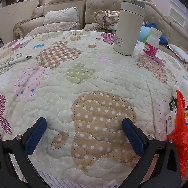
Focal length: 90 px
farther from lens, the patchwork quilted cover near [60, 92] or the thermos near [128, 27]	the thermos
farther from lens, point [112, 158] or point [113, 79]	point [113, 79]
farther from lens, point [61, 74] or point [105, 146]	point [61, 74]
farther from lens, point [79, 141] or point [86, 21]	point [86, 21]
